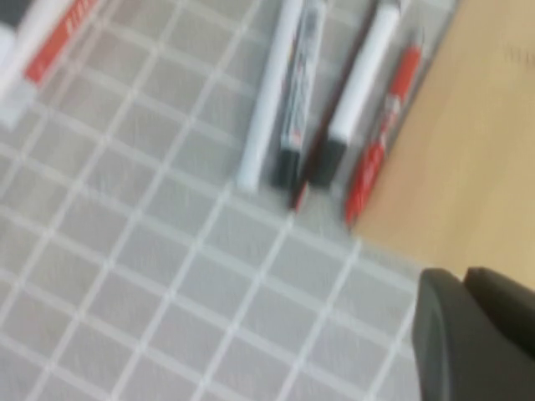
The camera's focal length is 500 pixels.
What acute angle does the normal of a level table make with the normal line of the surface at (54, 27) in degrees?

82

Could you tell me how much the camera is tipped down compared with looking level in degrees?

80

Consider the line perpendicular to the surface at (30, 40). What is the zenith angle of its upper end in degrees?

62

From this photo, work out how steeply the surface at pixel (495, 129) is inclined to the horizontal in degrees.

3

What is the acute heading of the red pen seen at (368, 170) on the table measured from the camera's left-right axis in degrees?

68

